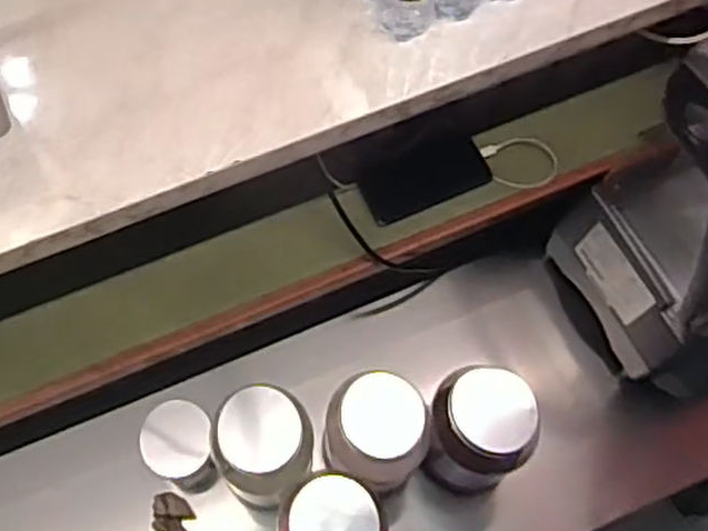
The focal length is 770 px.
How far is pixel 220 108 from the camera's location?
29.41 inches

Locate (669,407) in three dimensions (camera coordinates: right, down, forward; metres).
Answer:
(0.408, 0.173, 1.136)

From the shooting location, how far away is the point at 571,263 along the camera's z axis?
1.13 metres

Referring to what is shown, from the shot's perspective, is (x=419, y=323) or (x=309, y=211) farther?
(x=419, y=323)

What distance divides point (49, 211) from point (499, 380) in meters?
0.51

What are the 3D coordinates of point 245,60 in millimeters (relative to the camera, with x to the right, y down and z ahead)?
(-111, -212, 762)

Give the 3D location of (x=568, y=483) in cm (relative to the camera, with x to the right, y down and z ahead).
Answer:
(35.0, 35.0, 144.6)

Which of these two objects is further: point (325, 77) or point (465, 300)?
point (465, 300)

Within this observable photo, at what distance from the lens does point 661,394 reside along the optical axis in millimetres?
1133

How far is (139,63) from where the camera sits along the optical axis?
75.1cm

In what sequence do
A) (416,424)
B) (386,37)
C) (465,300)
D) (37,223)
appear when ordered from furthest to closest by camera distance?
(465,300) > (416,424) > (386,37) > (37,223)

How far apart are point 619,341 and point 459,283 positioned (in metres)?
0.41

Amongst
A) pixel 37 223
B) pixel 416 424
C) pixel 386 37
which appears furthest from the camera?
pixel 416 424

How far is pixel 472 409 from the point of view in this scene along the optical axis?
893 millimetres

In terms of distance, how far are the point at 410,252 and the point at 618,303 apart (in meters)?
0.28

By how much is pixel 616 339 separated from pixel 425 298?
0.43m

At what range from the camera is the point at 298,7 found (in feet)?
2.61

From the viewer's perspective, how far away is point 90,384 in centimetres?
94.1

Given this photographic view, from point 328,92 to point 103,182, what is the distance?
0.24 meters

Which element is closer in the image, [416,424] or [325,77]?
[325,77]

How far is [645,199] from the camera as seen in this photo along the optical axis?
100.9 cm

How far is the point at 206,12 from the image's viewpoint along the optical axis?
785 millimetres

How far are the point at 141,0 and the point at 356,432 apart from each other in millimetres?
528
